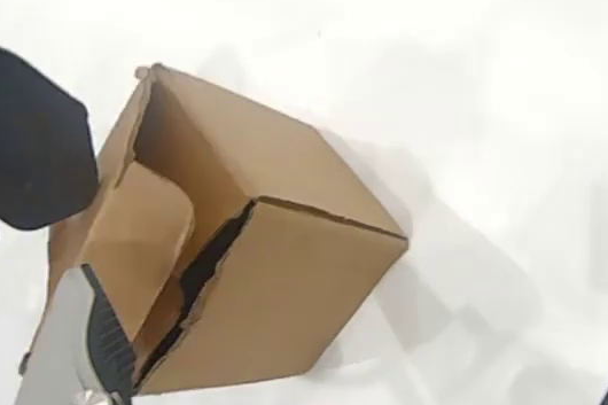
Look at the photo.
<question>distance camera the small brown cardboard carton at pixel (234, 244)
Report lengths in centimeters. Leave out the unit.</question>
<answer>15.6</answer>
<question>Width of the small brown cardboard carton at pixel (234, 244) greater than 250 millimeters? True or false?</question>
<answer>false</answer>
